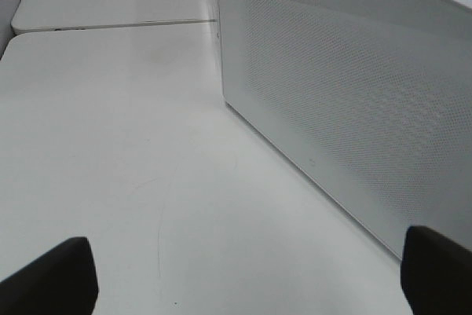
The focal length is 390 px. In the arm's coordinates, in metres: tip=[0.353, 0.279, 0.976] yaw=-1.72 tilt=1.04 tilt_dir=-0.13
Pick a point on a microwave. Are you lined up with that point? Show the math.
Microwave: pixel (369, 111)
Where the gripper would land, going straight down: below the image
Error right in the image ≈ 0.099 m
Error up in the image ≈ 0.191 m
Image right, in the arm's axes = (cos(yaw), sin(yaw)) = (cos(-1.72), sin(-1.72)) = (-0.149, -0.989)
Image up, in the arm's axes = (-sin(yaw), cos(yaw)) = (0.989, -0.149)
Move = error right · image right + error up · image up = 0.099 · (-0.149, -0.989) + 0.191 · (0.989, -0.149) = (0.174, -0.126) m
New position = tip + move = (0.353, 0.279) + (0.174, -0.126) = (0.527, 0.153) m
Length of the move = √(0.174² + (-0.126)²) = 0.215 m
Lined up (within 0.02 m)? 0.215 ≥ 0.02, so no
